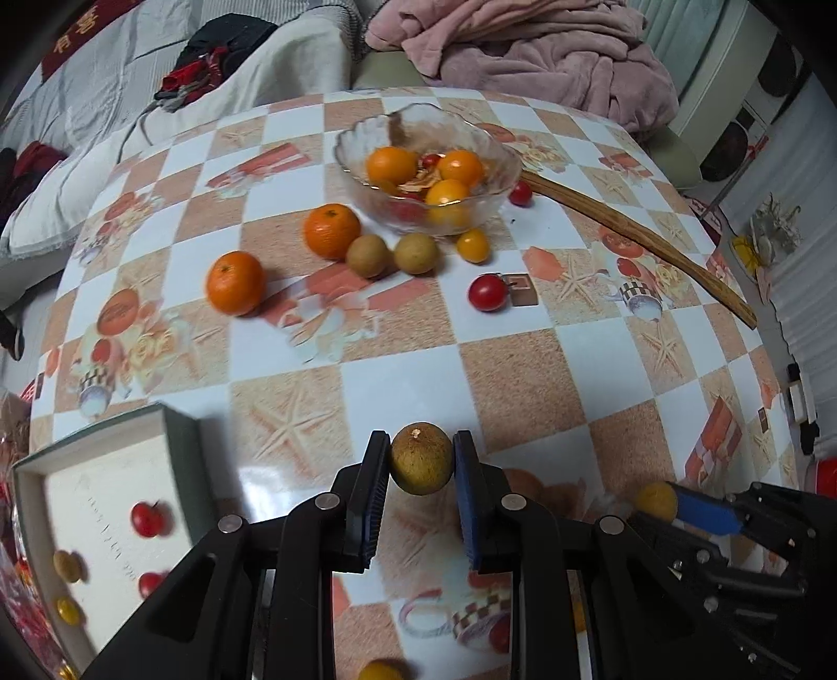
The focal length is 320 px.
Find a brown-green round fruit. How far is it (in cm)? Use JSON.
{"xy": [421, 465], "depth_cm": 10.5}
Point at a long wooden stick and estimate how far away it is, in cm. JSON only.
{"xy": [638, 233], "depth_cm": 23.5}
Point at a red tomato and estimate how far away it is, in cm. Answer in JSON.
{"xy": [487, 292], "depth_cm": 17.8}
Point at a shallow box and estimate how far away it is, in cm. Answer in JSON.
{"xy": [178, 434], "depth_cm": 12.2}
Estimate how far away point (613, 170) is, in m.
0.290
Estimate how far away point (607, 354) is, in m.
0.190
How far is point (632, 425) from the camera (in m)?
0.173
